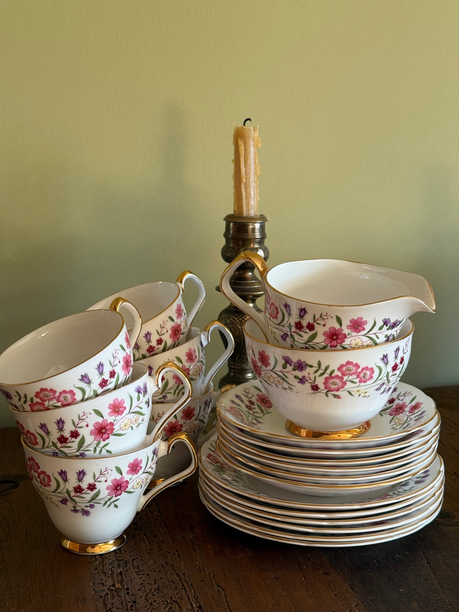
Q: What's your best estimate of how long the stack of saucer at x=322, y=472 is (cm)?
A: Roughly 14.7 centimeters.
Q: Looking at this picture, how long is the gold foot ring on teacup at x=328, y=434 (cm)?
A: Estimated 5.0 centimeters.
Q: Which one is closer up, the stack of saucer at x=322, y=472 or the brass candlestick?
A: It looks like the stack of saucer is nearer.
